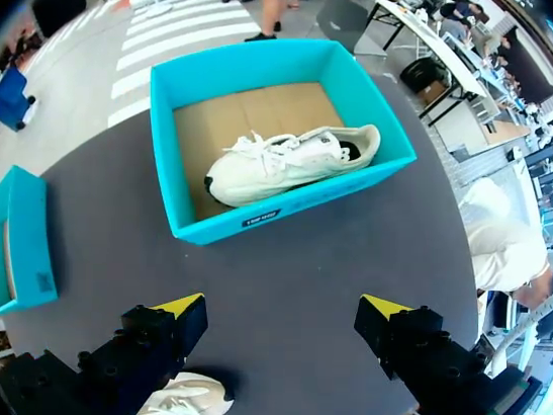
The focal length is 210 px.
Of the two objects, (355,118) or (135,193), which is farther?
(355,118)

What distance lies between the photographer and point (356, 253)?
1.251 feet

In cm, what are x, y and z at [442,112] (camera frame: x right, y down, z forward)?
(159.4, -95.9, 145.4)

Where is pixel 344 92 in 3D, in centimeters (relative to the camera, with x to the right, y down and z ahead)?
(14.4, -25.2, 39.8)

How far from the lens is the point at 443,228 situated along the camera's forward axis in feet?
1.43

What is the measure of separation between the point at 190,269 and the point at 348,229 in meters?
0.30

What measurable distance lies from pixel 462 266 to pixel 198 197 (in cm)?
70.3

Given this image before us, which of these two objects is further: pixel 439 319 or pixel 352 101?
pixel 352 101

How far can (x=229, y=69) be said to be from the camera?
0.34 m

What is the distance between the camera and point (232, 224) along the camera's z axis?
25.9cm

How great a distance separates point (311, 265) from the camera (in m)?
0.36

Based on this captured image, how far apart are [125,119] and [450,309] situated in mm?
955

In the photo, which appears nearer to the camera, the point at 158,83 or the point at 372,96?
the point at 158,83

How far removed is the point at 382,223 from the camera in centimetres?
40.6

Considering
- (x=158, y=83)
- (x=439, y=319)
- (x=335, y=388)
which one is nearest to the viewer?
(x=439, y=319)

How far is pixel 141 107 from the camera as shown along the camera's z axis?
1.18 meters

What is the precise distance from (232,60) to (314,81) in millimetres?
229

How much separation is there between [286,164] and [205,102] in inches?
10.06

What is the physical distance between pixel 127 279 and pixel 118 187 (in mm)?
180

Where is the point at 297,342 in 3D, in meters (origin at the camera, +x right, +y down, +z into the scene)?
(0.037, 0.242, 0.326)

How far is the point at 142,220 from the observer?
33.5 centimetres

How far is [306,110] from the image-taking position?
0.44 m

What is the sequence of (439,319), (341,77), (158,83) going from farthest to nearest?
(341,77) → (158,83) → (439,319)
